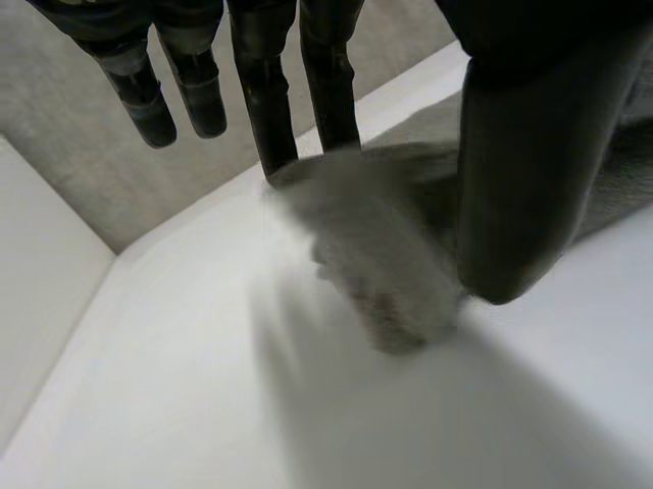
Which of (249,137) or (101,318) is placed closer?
(101,318)

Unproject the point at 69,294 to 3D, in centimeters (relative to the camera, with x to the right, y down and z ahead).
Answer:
(-32.4, 5.9, 49.9)

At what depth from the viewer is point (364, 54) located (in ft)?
2.12

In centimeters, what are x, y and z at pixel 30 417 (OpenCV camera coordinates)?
(-26.2, 14.9, 34.9)

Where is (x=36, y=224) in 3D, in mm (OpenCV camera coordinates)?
(-383, -31, 521)

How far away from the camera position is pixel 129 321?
40.0 cm

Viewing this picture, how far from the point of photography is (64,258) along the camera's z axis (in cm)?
53.6

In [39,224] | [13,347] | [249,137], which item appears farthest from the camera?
[249,137]

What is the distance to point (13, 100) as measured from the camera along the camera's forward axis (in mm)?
562

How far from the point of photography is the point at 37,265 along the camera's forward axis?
1.573 feet

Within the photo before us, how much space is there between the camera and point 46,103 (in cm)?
57.2

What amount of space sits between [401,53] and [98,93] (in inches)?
18.69

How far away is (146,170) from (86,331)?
29.7 cm

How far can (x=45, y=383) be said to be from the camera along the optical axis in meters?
0.39

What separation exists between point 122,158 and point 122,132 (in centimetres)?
3.9

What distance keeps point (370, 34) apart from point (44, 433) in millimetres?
659

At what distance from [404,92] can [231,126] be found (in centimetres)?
27.7

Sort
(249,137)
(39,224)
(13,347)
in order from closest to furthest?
1. (13,347)
2. (39,224)
3. (249,137)

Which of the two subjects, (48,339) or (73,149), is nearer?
(48,339)

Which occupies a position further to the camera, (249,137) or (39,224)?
(249,137)

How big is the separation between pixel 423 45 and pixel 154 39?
0.42 metres

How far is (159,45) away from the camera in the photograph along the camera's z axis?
580 mm

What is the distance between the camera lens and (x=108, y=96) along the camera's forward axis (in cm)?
58.7
